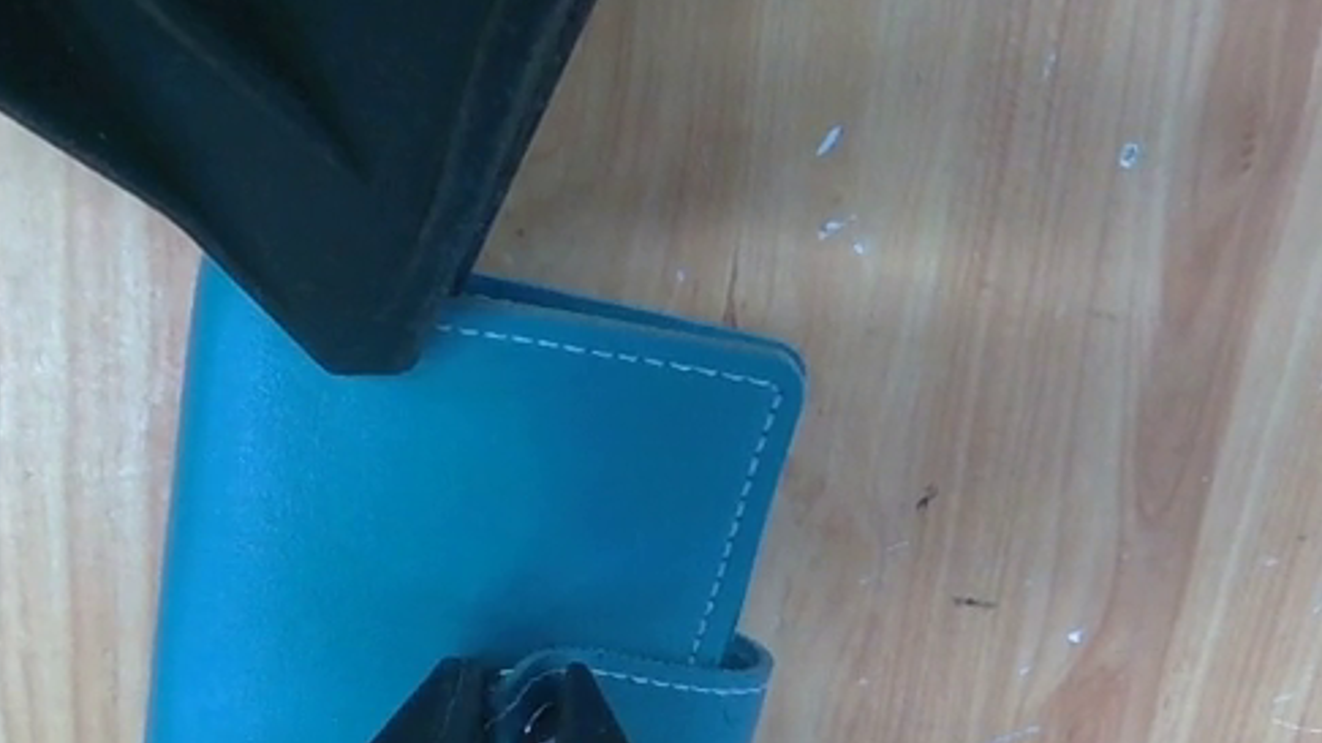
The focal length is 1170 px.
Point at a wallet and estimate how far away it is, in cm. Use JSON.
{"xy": [496, 510], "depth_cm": 14.0}
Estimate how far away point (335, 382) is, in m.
0.133
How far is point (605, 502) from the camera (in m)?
0.140
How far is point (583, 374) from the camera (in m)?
0.133
